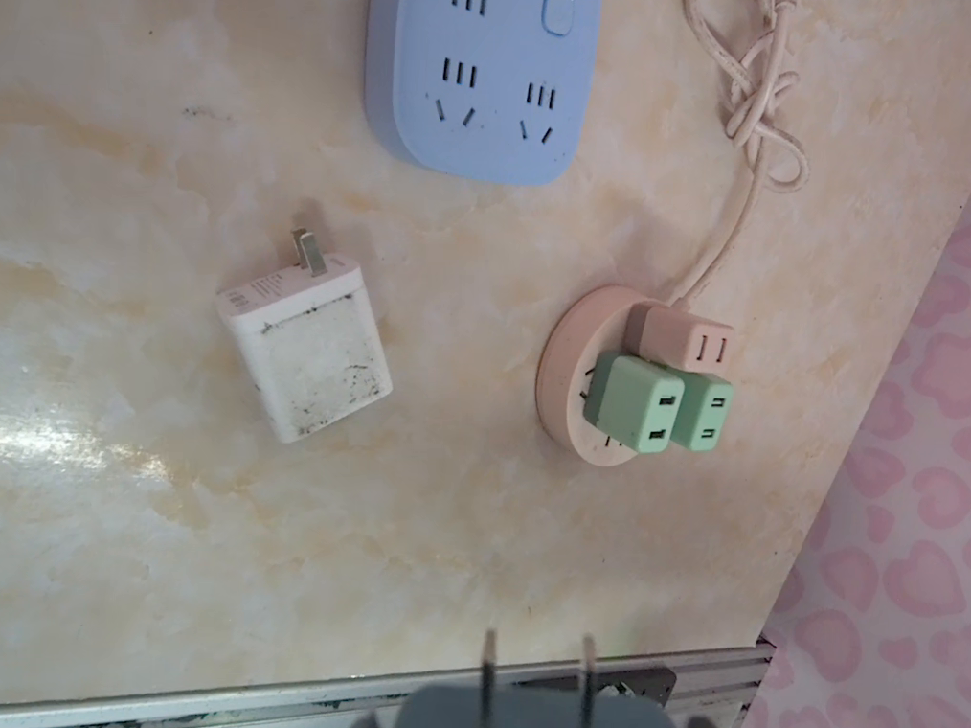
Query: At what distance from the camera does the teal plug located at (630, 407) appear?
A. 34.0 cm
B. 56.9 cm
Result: A
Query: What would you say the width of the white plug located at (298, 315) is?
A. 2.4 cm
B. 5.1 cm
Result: B
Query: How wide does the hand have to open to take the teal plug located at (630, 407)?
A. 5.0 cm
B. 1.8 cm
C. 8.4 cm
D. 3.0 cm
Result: A
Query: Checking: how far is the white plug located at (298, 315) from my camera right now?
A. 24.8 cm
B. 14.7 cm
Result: A
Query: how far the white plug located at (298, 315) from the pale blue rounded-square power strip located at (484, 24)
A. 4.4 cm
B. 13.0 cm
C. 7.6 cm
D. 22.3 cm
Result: B
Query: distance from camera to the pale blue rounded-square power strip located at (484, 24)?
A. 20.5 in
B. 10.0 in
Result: B
